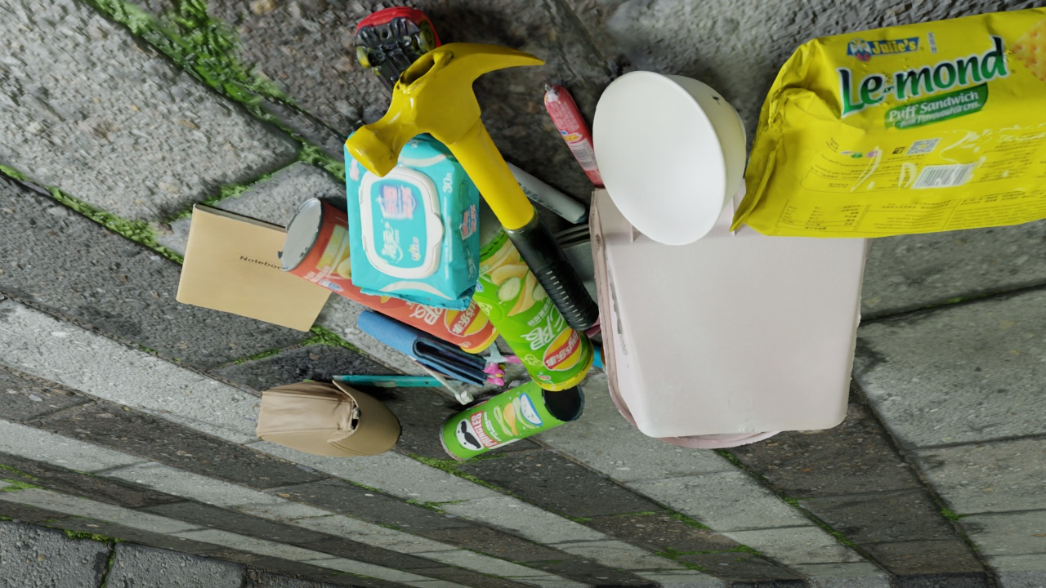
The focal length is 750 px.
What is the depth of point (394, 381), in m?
0.998
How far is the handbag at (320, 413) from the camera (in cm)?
100.9
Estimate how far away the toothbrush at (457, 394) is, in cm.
95.2
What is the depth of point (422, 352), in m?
0.789
